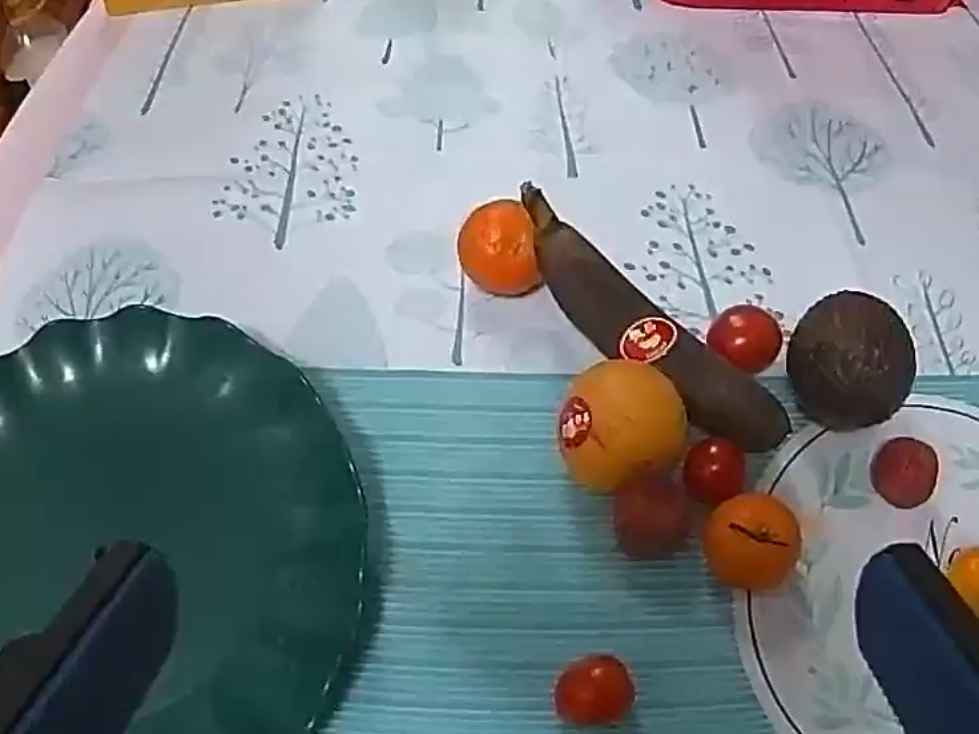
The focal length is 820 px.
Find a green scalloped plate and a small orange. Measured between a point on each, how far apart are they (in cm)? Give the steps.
Green scalloped plate: pixel (139, 424), depth ≈ 34.8 cm
Small orange: pixel (494, 244), depth ≈ 38.2 cm
Offset across the image ≈ 18.4 cm
Depth offset = 38.2 − 34.8 = 3.4 cm
Straight-line distance = √(offset across the image² + depth offset²) = √(18.4² + 3.4²) = 18.7 cm
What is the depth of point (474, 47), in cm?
53.3
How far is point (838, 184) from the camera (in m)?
0.462
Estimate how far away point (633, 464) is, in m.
0.316
